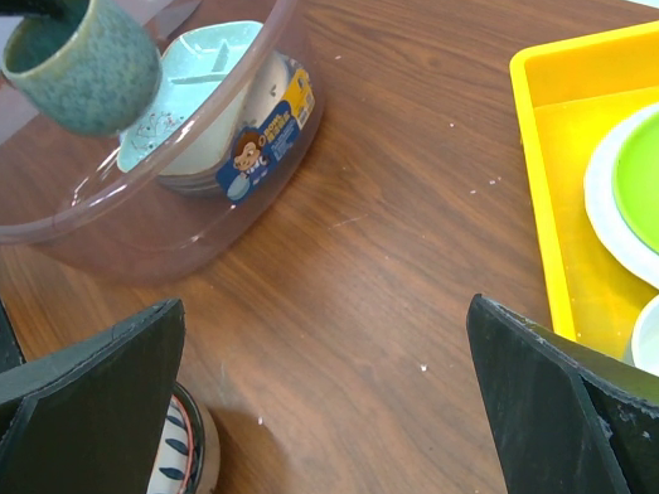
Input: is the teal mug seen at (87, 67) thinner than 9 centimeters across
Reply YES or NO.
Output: NO.
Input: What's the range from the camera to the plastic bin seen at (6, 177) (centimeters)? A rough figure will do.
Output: The plastic bin seen at (6, 177) sits about 54 centimeters away.
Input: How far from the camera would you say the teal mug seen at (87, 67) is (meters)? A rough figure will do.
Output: Roughly 0.35 meters from the viewpoint.
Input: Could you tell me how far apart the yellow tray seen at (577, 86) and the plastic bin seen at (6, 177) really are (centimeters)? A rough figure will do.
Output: Roughly 59 centimeters in a straight line.
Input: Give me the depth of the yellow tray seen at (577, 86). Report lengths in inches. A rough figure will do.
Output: 17 inches from the camera.
